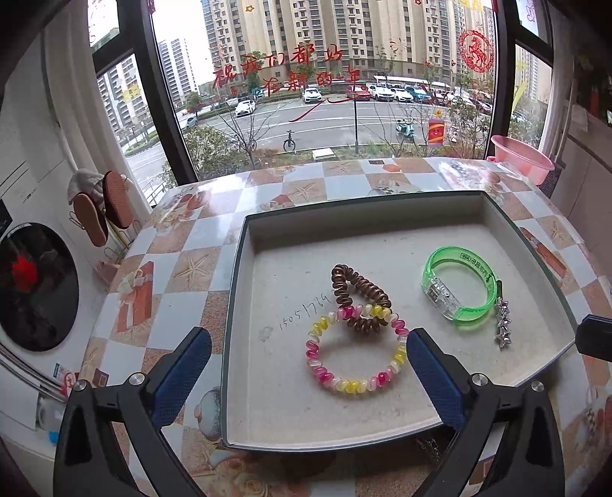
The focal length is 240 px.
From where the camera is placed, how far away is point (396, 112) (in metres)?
0.902

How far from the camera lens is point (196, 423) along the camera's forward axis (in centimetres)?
13.5

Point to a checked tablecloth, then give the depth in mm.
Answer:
(184, 268), 248 mm

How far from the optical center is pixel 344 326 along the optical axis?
0.176m

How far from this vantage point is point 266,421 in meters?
0.135

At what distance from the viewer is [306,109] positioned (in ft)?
2.933

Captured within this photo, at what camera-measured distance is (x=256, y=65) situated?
2.345ft

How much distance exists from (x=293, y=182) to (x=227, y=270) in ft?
0.593

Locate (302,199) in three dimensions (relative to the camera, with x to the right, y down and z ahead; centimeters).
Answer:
(-0.8, -8.3, 30.9)

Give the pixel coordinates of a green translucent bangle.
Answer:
[459, 287]

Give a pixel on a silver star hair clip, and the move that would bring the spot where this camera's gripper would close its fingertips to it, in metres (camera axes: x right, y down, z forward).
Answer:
(502, 319), offset (0.163, 0.014, 0.014)

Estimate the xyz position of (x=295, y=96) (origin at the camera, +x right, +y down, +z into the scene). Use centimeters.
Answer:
(-5.8, -71.9, 84.1)

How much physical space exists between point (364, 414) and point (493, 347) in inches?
4.66

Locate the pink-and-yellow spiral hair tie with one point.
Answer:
(356, 348)

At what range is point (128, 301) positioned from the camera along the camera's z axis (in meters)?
0.221

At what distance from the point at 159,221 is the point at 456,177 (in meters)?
0.493

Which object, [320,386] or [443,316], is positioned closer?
[320,386]

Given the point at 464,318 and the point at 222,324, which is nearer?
the point at 464,318

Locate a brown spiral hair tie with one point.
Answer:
(360, 298)

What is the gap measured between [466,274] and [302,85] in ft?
3.270

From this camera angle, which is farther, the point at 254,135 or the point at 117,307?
the point at 254,135

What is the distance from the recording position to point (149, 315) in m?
0.206
